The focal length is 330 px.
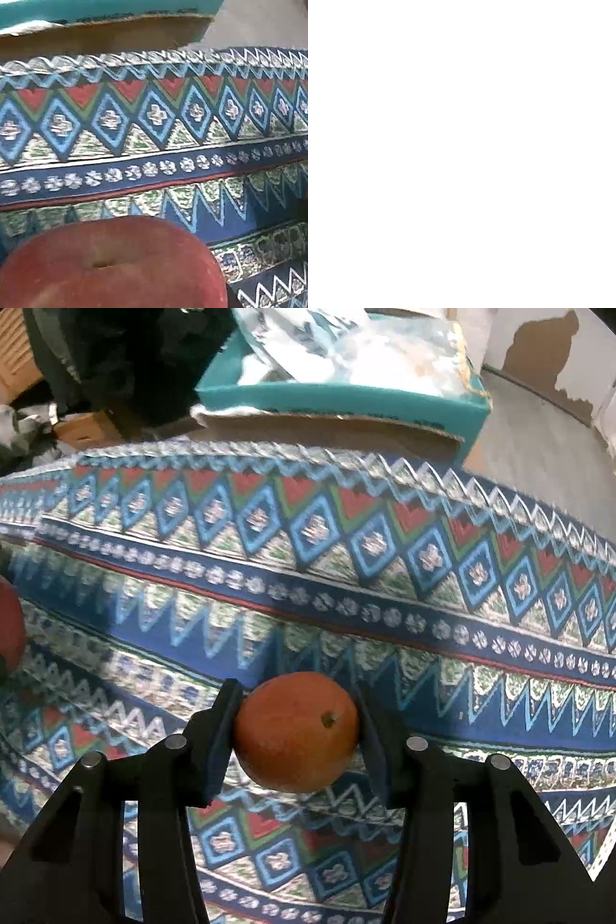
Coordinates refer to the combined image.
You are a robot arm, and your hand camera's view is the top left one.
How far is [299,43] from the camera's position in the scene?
1.157 meters

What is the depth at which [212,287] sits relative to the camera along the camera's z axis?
3.31 inches

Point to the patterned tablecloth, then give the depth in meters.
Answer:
(52, 169), 0.207 meters

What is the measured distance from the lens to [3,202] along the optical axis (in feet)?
0.599

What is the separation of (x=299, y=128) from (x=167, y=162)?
158 millimetres

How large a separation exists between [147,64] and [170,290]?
20.8 cm

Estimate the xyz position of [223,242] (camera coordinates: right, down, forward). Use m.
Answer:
(0.052, 0.062, 0.231)

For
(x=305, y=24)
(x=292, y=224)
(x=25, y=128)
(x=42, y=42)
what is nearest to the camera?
(x=25, y=128)

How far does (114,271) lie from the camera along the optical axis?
78mm

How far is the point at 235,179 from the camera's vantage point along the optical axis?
260mm

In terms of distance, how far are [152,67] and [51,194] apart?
127 mm

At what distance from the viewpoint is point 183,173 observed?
24.5cm

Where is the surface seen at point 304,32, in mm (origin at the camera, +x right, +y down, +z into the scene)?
(643, -522, 1226)

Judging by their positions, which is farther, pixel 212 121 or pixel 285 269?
pixel 212 121

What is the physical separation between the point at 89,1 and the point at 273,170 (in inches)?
10.71

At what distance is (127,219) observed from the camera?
10.2 cm

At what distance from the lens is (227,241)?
9.16 inches

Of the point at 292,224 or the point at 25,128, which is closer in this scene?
the point at 25,128
